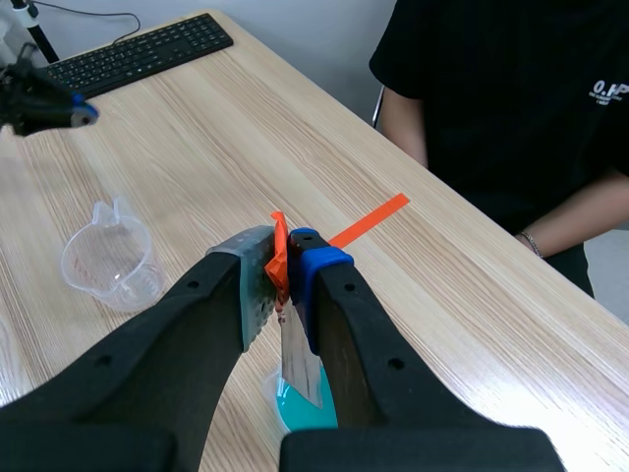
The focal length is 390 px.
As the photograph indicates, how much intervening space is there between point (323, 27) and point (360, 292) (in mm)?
928

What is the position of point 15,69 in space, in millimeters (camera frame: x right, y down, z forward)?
(-334, -180, 415)

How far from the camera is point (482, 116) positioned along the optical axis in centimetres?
57.6

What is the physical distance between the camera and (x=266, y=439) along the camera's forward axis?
388mm

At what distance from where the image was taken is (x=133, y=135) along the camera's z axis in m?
0.628

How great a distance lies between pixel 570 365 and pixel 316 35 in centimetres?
82.2

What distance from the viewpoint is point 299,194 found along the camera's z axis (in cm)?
56.2

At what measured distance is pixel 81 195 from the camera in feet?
1.832

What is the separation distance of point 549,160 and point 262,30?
0.679m

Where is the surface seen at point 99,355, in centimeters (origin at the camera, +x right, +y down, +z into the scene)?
(-3.7, 2.1, 6.4)

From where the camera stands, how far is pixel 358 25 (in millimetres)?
871

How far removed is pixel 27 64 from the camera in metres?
0.423

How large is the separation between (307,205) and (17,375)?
39.5 cm

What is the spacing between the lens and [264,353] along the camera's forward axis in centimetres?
43.5

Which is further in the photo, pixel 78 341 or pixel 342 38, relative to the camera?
pixel 342 38

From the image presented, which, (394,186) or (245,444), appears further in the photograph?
(394,186)

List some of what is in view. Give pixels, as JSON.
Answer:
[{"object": "plate", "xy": [301, 362]}, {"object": "orange tag", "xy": [278, 258]}]

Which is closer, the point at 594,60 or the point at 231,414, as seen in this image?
the point at 231,414
